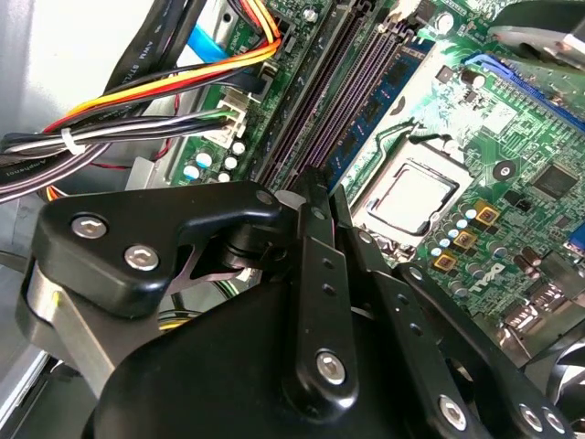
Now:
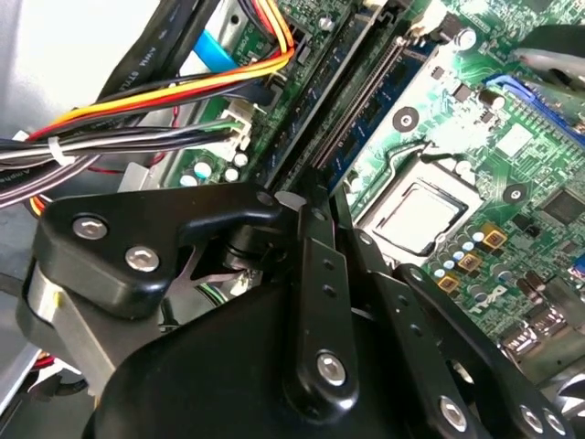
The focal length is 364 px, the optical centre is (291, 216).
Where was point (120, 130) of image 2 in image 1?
[126, 119]
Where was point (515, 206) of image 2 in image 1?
[506, 182]
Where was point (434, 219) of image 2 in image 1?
[427, 198]
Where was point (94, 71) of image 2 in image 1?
[100, 73]
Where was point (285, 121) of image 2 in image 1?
[278, 109]
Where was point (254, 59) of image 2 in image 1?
[244, 51]
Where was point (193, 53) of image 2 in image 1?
[187, 46]
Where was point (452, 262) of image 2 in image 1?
[447, 241]
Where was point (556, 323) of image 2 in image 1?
[555, 298]
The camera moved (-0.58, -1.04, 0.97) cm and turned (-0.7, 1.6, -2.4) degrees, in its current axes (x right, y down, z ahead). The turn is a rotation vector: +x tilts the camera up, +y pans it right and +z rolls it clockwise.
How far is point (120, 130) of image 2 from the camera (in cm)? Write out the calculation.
In image 1: (126, 119)
Lens distortion: small
With the camera's turn undone = (126, 119) rotated by (0.7, -1.6, 2.4) degrees = (117, 106)
Shift in y = 106 - 130 = -24 px
Pixels from centre = 106 - 216 = -110 px
Depth = (focal length × move down - pixels from centre × move ahead) / shift = (364 × (-1.04) - (-110) × 0.97) / (-24) = (-378.56 - (-106.7)) / (-24) = -271.86 / (-24) = 11.3 cm
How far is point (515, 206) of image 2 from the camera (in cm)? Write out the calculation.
In image 1: (506, 182)
Lens distortion: small
With the camera's turn undone = (506, 182) rotated by (0.7, -1.6, 2.4) degrees = (494, 187)
Shift in x = 494 - 515 = -21 px
Pixels from centre = 494 - 291 = 203 px
Depth = (focal length × move right - pixels from centre × move ahead) / shift = (364 × (-0.58) - 203 × 0.97) / (-21) = (-211.12 - 196.91) / (-21) = -408.03 / (-21) = 19.4 cm
